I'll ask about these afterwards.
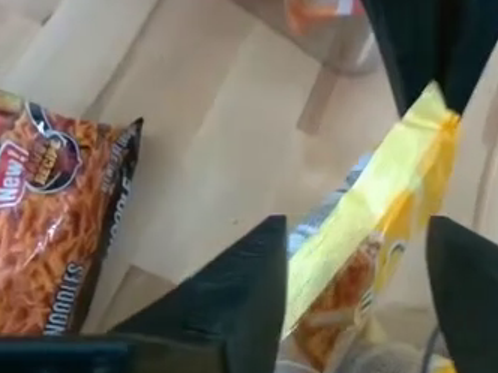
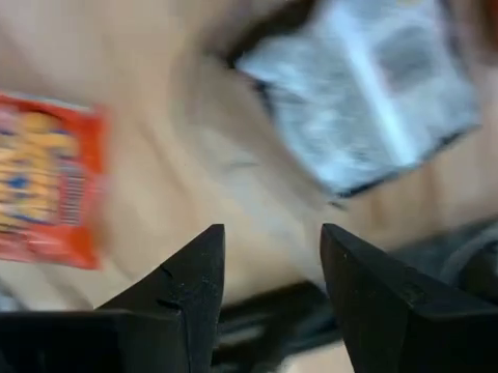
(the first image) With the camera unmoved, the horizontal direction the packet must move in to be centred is left.
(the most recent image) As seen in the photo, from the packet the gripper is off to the right.
